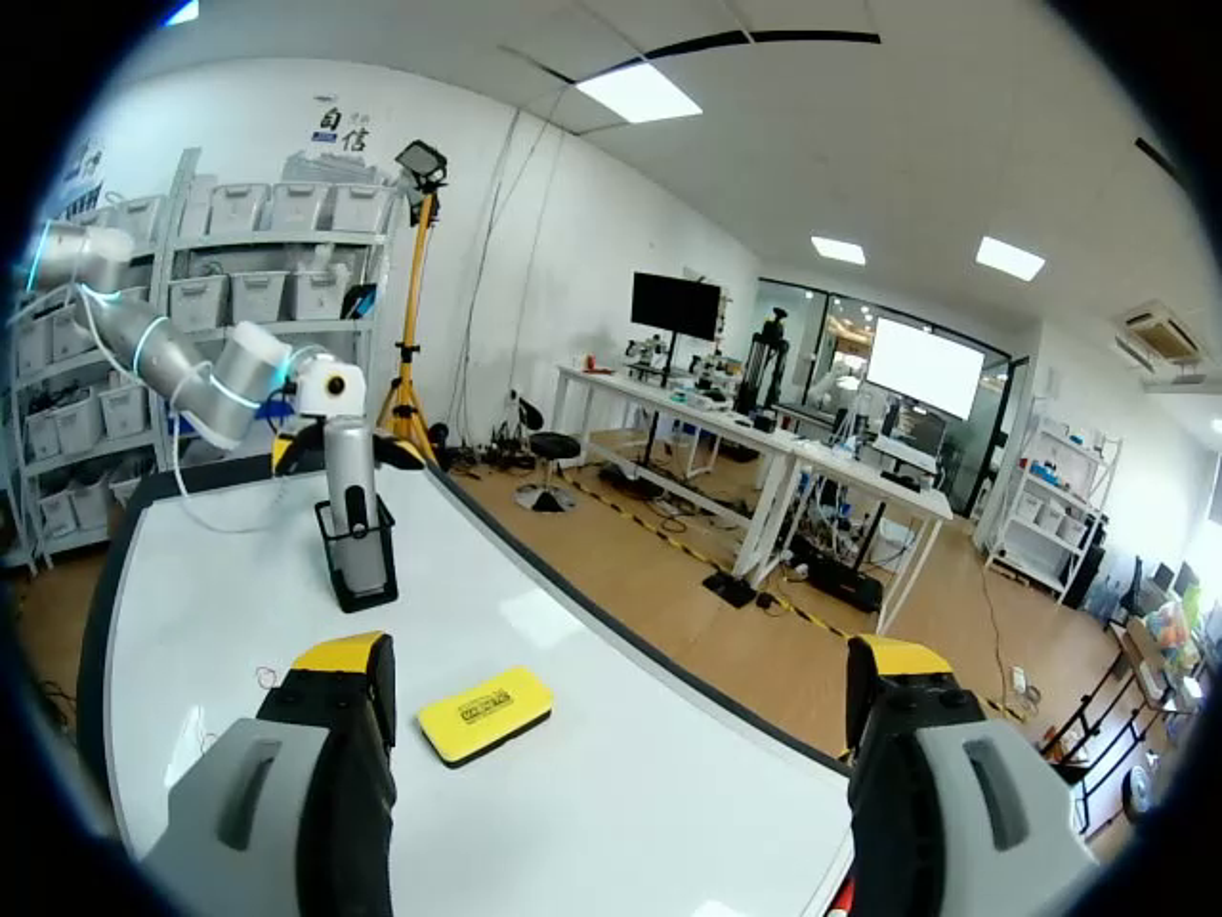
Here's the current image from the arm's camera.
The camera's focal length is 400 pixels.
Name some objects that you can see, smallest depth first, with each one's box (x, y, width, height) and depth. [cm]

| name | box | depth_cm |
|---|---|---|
| yellow whiteboard eraser | [418, 667, 134, 101] | 23.8 |
| white plastic bin | [332, 185, 59, 48] | 123.6 |
| white plastic bin | [292, 271, 54, 50] | 131.5 |
| white projection screen | [867, 317, 116, 101] | 146.2 |
| black monitor | [632, 271, 88, 69] | 237.0 |

